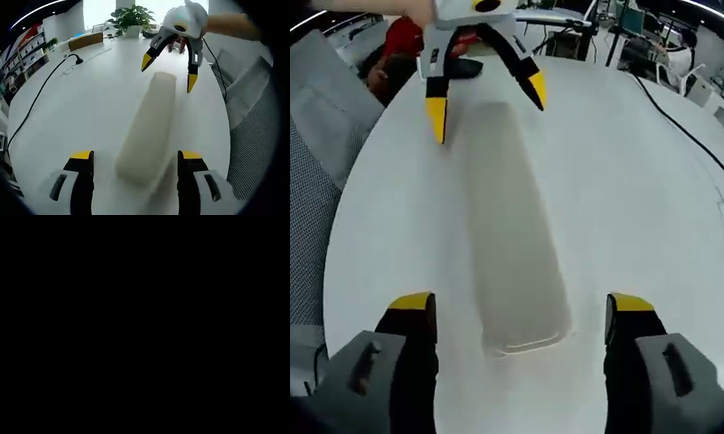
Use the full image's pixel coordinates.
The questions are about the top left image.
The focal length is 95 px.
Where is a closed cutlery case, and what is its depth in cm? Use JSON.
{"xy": [147, 130], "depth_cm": 15.3}
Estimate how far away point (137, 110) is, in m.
0.18
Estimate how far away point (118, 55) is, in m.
0.37
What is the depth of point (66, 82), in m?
0.24
